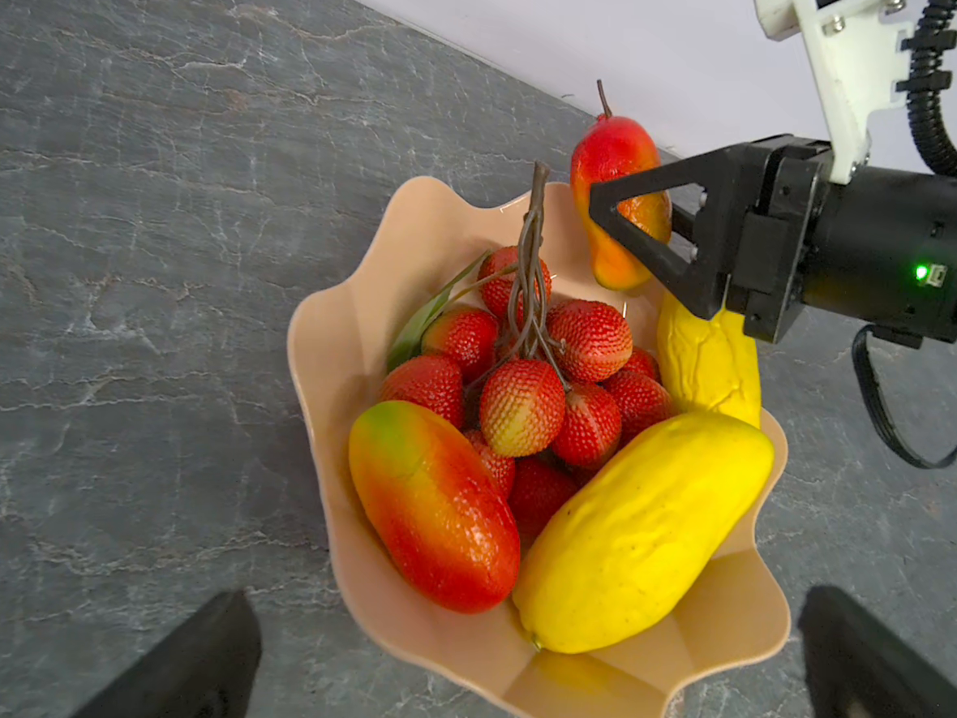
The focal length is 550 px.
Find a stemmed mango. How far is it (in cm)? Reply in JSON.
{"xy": [614, 164], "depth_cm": 26.4}
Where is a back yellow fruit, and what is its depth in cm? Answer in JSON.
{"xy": [711, 367], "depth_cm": 27.8}
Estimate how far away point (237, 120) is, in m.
0.329
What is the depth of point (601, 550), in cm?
20.7
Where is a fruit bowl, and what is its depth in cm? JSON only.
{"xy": [606, 703], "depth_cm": 20.0}
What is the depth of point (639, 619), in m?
0.207
